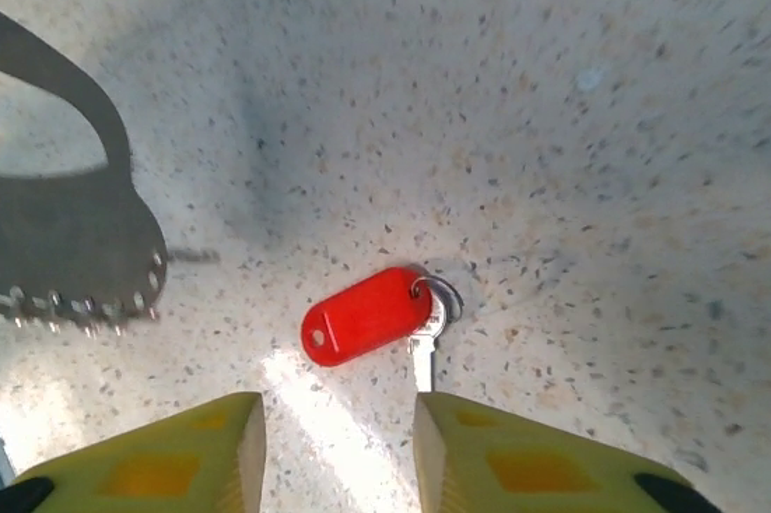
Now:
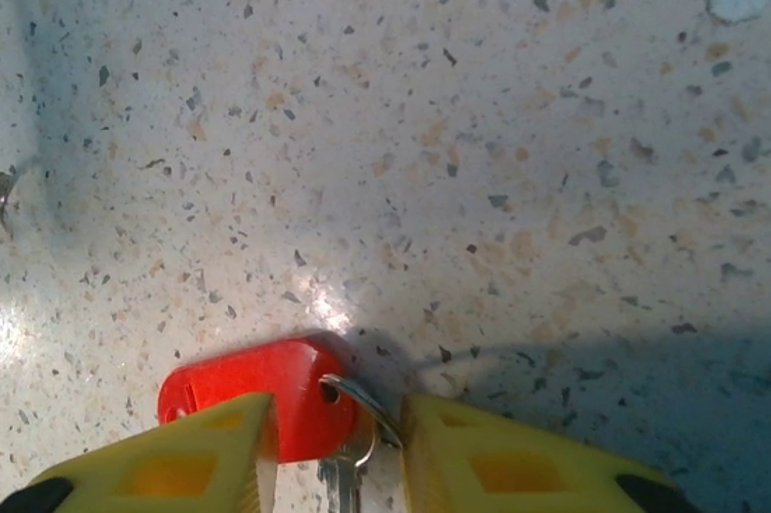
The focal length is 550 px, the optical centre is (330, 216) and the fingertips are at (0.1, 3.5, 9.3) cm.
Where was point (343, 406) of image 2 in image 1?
[421, 300]
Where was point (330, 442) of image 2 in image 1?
[415, 324]
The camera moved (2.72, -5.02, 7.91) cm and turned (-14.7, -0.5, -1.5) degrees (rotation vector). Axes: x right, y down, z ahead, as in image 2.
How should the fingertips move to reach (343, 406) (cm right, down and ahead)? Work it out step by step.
Same point in image 1: (421, 300)
Lens distortion: small
With the camera's turn undone = (421, 300) rotated by (14.7, 0.5, 1.5) degrees = (425, 160)
Shift in y = 160 - 406 = -246 px
Pixels from centre = 160 - 216 = -56 px
Depth = (focal length · move down - pixels from centre · move ahead) / shift = (550 · (-5.02) - (-56) · 7.91) / (-246) = (-2761 - (-442.96)) / (-246) = -2318.04 / (-246) = 9.4 cm
Right of the camera = (x - centre x) · depth / focal length = (343 - 330) · 9.4 / 550 = 0.2 cm
Down from the camera = (y - centre y) · depth / focal length = (406 - 216) · 9.4 / 550 = 3.2 cm
From the fingertips = (right, down, depth) - fingertips = (0.2, 3.2, 9.4) - (0.1, 3.5, 9.3) = (0.1, -0.3, 0.1) cm
If I closed now, would that point be between the fingertips? yes
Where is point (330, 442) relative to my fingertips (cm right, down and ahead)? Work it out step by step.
Same point in image 1: (415, 324)
Lens distortion: small
With the camera's turn undone = (415, 324) rotated by (14.7, 0.5, 1.5) degrees = (417, 184)
Shift in y = 184 - 442 = -258 px
Pixels from centre = 184 - 216 = -32 px
Depth = (focal length · move down - pixels from centre · move ahead) / shift = (550 · (-5.02) - (-32) · 7.91) / (-258) = (-2761 - (-253.12)) / (-258) = -2507.88 / (-258) = 9.7 cm
Right of the camera = (x - centre x) · depth / focal length = (330 - 330) · 9.7 / 550 = 0.0 cm
Down from the camera = (y - centre y) · depth / focal length = (442 - 216) · 9.7 / 550 = 4.0 cm
From the fingertips = (right, down, depth) - fingertips = (0.0, 4.0, 9.7) - (0.1, 3.5, 9.3) = (-0.1, 0.5, 0.4) cm
If I closed now, would that point be between the fingertips? yes
